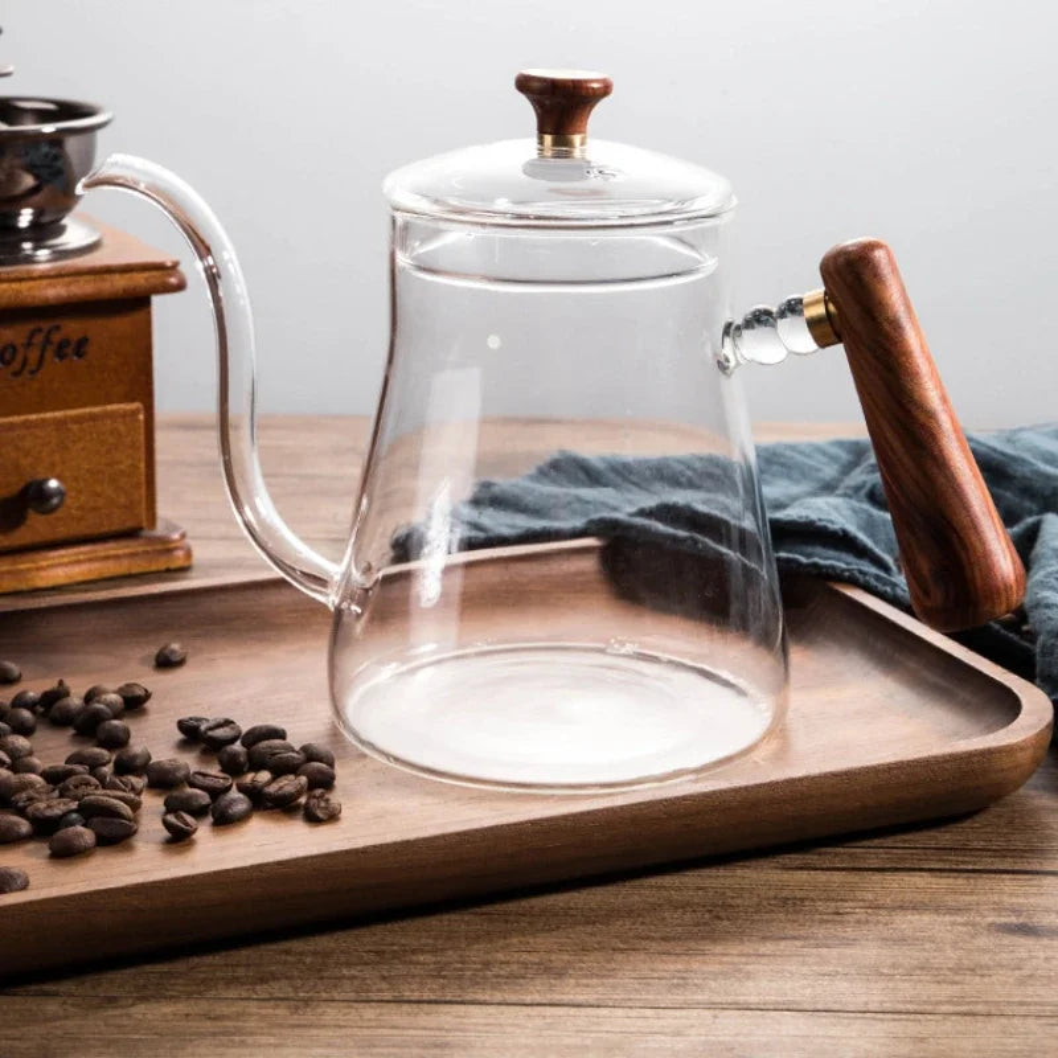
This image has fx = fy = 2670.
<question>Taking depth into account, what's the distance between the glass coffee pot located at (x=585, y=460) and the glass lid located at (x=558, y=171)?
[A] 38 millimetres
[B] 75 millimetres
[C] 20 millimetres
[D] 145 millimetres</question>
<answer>B</answer>
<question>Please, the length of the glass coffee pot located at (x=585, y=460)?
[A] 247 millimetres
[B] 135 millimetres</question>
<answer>A</answer>
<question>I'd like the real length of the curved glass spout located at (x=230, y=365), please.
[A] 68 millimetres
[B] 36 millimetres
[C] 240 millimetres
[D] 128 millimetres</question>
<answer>D</answer>
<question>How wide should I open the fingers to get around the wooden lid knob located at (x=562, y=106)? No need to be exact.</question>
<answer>23 millimetres</answer>
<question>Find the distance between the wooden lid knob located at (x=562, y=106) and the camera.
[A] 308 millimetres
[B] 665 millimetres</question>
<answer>B</answer>
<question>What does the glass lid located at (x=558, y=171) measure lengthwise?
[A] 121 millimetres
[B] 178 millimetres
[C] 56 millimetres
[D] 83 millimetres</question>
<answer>D</answer>
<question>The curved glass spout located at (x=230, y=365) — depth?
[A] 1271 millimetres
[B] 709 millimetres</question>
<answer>B</answer>
